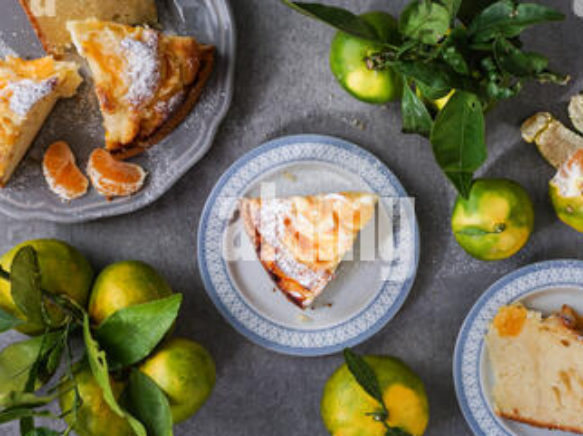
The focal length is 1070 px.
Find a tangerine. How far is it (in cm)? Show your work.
Position in the image: (114, 174)
Edge pixels: (87, 165), (142, 187)
Span in the image = sqrt((142 - 87)^2 + (187 - 165)^2) = 59 px
True span: about 3.8 cm
Depth = focal length * true span / span in the image = 1070 * 3.8 / 59 = 68.9 cm
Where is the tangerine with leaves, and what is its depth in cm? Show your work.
Position in the image: (370, 413)
Edge pixels: (326, 426), (424, 389)
Span in the image = sqrt((424 - 326)^2 + (426 - 389)^2) = 105 px
True span: about 6.6 cm
Depth = focal length * true span / span in the image = 1070 * 6.6 / 105 = 67.3 cm
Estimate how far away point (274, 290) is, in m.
0.71
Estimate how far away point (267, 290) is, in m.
0.71
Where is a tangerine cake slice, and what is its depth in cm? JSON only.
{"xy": [562, 373], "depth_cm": 69.8}
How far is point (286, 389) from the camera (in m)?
0.73
